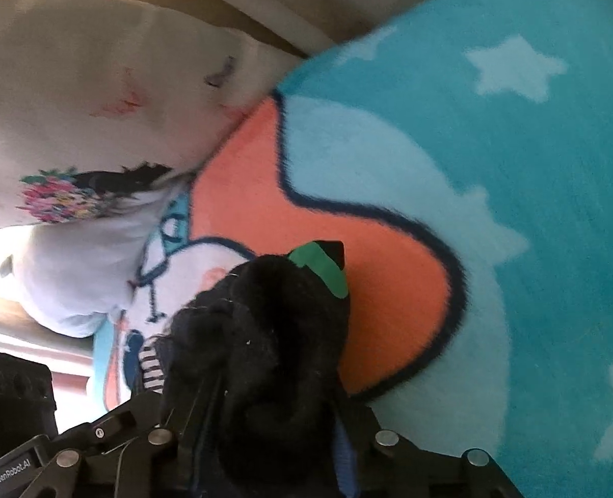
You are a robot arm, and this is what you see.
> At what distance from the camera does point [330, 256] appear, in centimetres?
About 12.9 cm.
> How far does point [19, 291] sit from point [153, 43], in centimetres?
roughly 47.3 cm
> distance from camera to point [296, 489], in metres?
Approximately 0.087 m.
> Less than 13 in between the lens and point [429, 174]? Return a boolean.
True
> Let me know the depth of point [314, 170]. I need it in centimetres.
It's roughly 19.9 cm from the lens.
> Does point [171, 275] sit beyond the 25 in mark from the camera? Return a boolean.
False
